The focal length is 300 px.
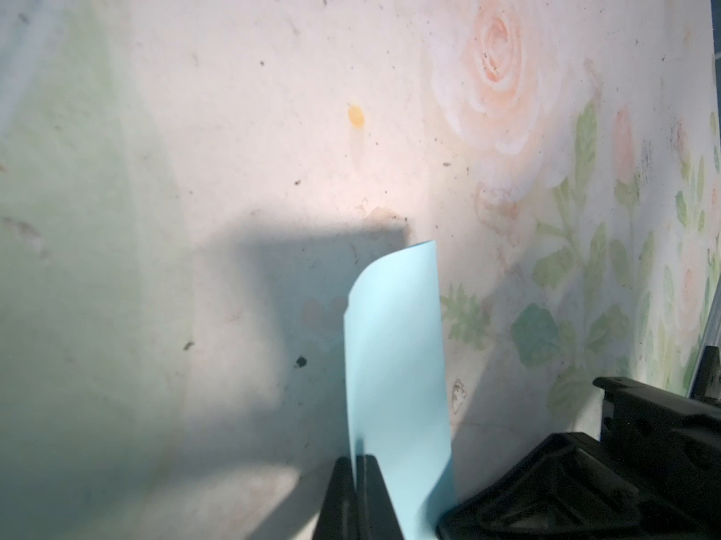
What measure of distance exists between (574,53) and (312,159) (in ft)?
0.58

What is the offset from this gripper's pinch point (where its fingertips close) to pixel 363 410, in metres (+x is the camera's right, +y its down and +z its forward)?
(0.002, -0.017, -0.004)

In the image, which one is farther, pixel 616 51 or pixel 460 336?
pixel 616 51

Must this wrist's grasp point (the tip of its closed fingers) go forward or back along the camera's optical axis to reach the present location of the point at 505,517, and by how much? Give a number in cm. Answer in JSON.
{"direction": "forward", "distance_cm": 3.0}

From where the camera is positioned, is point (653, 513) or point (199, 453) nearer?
point (199, 453)

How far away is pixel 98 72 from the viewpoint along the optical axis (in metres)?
0.06

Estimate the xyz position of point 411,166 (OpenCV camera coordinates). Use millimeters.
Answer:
(18, -33, 108)

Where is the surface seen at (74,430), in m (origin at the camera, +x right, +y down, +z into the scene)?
(-0.058, 0.030, 0.058)

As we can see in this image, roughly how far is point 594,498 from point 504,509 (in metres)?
0.04

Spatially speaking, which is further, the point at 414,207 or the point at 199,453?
the point at 414,207

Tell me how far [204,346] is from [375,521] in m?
0.05

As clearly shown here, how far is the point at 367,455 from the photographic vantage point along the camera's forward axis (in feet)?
0.29

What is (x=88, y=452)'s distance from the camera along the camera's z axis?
0.06 metres

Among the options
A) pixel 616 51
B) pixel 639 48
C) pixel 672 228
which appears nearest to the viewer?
pixel 616 51

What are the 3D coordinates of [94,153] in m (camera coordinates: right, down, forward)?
(-0.053, -0.022, 0.061)

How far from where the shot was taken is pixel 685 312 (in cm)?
33.8

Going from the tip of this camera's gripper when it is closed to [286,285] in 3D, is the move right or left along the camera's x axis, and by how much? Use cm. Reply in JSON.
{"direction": "left", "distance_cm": 1.9}

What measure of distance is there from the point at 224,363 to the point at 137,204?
0.127 ft

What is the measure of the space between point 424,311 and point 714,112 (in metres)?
0.51

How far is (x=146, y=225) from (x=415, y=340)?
80 mm

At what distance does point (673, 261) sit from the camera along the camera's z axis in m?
0.30

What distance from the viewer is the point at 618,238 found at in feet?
0.71

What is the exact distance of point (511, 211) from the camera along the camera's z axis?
0.14 meters

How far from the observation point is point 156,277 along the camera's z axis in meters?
0.07

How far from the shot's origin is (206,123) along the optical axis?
0.237 ft

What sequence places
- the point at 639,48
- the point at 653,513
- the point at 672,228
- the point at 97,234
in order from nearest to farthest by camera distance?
the point at 97,234
the point at 653,513
the point at 639,48
the point at 672,228

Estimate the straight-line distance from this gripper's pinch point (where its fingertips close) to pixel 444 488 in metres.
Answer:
0.05
